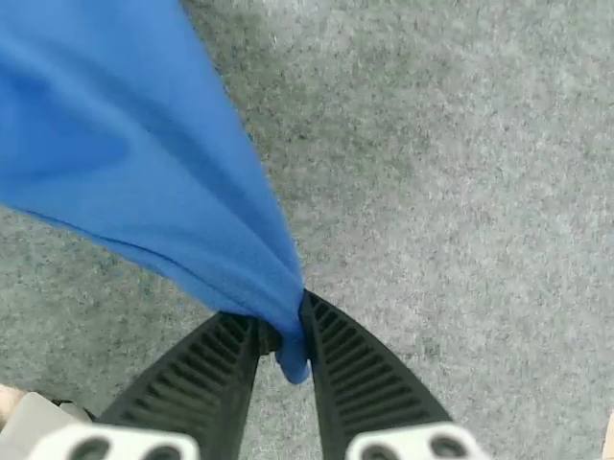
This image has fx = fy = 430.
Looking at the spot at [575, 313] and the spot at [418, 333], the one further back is the spot at [575, 313].
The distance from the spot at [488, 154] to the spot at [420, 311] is 11.9cm.
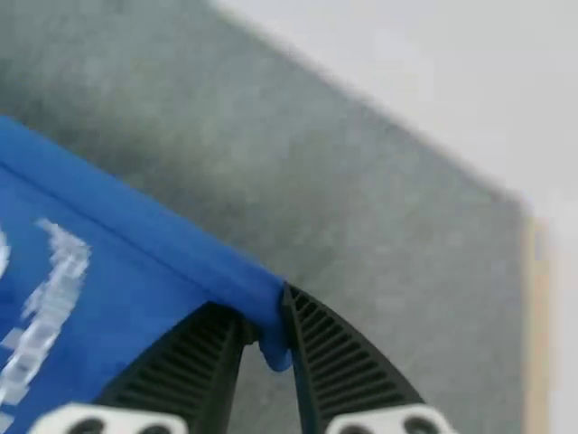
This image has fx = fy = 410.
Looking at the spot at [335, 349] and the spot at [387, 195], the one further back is the spot at [387, 195].
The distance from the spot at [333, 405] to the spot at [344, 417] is 0.5cm.
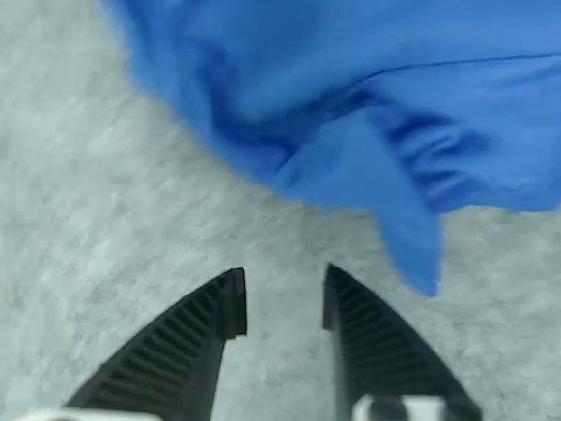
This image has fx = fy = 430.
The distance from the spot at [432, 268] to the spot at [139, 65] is 15.4cm.
